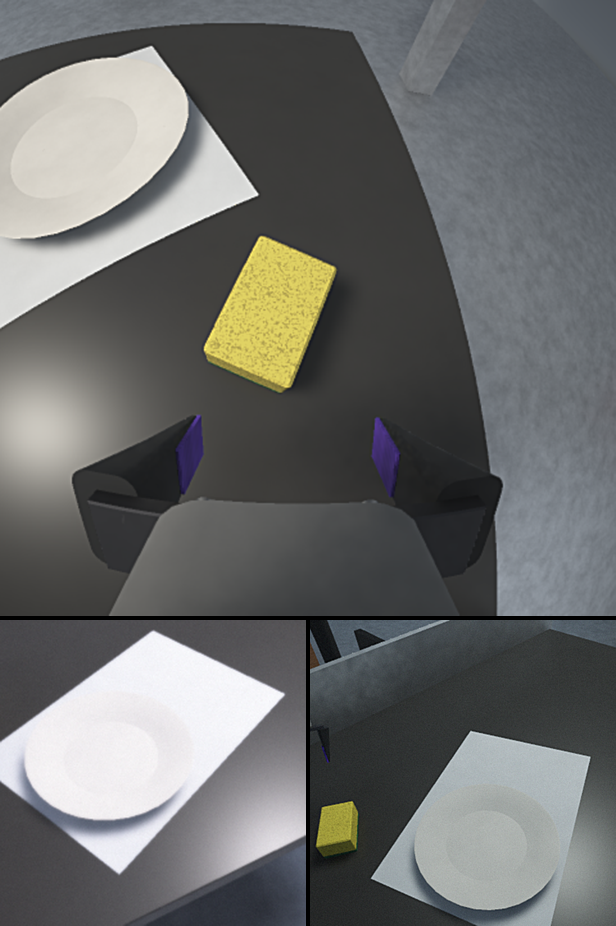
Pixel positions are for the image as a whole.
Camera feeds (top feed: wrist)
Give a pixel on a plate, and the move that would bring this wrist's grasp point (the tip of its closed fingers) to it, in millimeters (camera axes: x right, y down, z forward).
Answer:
(72, 146), offset (-217, -205, 141)

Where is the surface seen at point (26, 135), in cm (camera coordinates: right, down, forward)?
(-29.1, -18.2, 26.8)

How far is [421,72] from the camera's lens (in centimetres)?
129.7

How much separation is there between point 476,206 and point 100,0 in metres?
2.335

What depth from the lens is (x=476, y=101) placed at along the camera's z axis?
1.521 m

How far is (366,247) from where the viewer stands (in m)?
0.301

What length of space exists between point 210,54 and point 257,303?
34.1cm

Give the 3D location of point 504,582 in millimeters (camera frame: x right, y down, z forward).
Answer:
(643, 873, 809)

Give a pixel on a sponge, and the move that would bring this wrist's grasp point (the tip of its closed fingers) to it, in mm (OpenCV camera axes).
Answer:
[270, 314], offset (-16, -45, 91)

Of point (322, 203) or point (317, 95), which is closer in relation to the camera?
point (322, 203)

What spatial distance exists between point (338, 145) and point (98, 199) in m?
0.228

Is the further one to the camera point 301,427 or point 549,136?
point 549,136

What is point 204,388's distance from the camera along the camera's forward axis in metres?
0.239

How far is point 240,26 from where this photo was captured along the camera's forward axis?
38.7 cm

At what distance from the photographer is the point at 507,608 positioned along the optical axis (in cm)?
78.0

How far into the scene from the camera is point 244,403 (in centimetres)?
24.1

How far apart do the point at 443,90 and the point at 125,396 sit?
1.868 metres

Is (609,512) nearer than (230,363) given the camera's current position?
No

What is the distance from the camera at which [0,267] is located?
229mm
